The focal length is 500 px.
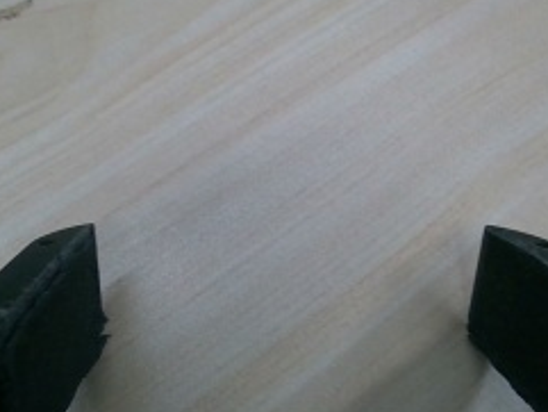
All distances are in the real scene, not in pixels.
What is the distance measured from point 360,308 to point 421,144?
4.6 centimetres

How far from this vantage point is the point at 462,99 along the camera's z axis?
13.4 cm

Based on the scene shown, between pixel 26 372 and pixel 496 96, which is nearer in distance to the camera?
pixel 26 372

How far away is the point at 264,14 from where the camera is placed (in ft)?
0.47

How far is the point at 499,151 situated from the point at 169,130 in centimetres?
8.3

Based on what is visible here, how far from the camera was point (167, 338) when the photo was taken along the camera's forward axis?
0.10 meters

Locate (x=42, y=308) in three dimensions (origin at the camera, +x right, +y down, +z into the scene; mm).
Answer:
(-33, 14, 67)

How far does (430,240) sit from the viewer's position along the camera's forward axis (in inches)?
4.55

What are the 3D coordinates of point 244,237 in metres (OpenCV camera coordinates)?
(-0.007, 0.007, 0.113)

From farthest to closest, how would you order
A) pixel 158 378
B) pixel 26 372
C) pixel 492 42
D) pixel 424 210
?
pixel 492 42, pixel 424 210, pixel 158 378, pixel 26 372

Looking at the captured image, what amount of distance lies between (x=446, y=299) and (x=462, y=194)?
0.089 feet

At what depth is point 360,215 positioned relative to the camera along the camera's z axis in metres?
0.12

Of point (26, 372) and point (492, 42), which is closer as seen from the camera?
point (26, 372)

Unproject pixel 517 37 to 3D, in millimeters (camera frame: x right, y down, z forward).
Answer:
(69, -48, 145)

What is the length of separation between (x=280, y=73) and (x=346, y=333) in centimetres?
7.1

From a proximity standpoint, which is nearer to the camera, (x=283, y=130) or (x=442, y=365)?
(x=442, y=365)

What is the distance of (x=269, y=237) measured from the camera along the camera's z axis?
0.11m

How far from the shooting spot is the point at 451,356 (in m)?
0.10

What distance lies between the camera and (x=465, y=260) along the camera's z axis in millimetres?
114

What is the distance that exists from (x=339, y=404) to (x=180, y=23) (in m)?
0.11

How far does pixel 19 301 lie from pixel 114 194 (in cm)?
5.5

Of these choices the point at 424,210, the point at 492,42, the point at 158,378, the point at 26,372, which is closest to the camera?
the point at 26,372

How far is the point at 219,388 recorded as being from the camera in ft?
0.32
